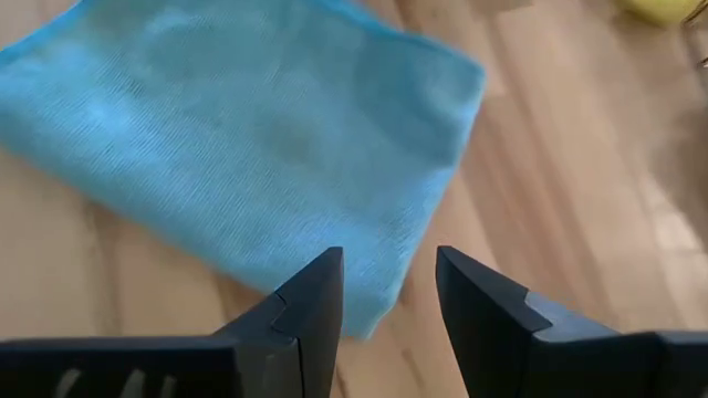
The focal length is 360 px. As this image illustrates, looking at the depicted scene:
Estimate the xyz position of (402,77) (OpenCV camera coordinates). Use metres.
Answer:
(0.025, -0.067, 0.197)

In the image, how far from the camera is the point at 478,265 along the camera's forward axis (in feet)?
0.293

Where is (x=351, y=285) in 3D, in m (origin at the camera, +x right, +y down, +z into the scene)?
(-0.003, 0.040, 0.167)

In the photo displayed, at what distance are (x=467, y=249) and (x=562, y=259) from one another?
5.3cm

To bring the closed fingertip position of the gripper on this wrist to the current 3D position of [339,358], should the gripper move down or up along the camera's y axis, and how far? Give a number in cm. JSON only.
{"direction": "down", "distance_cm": 5.5}

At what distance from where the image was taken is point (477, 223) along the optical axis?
0.187m

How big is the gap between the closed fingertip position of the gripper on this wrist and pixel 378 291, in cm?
6.5

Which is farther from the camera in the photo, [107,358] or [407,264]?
[407,264]

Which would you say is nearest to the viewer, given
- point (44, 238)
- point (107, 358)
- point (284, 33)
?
point (107, 358)

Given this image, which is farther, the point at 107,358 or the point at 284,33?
the point at 284,33

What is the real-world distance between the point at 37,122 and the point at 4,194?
36mm

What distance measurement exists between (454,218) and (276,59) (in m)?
0.126

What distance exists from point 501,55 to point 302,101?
4.74 inches

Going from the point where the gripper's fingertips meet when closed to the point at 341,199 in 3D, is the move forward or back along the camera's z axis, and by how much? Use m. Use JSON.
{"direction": "forward", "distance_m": 0.070}

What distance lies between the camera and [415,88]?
197 millimetres

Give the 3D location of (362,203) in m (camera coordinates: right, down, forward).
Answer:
(0.003, 0.002, 0.180)

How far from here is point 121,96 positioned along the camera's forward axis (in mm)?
176

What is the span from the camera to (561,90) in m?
0.210

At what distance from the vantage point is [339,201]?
17.9 centimetres

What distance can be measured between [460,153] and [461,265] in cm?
11.4

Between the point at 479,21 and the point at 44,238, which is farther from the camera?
the point at 479,21

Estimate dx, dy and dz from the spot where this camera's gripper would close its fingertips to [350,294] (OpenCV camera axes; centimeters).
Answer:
(-1.4, 2.5, 5.7)

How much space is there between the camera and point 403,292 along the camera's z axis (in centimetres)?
17.5

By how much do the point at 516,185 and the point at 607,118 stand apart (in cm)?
7.6

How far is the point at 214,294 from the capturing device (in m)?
0.163

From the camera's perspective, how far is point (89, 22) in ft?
0.596

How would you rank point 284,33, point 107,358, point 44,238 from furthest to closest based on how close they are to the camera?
point 284,33 > point 44,238 > point 107,358
